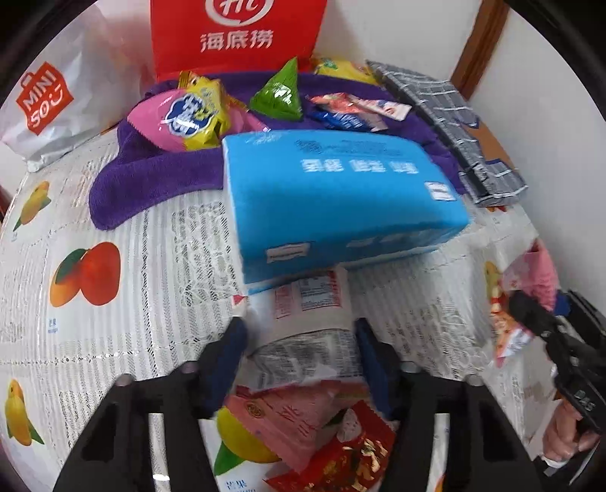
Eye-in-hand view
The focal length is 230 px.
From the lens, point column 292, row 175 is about 10.6 cm away.
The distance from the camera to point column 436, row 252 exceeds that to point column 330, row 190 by 7.3 cm.
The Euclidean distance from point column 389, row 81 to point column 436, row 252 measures 29.9 cm.
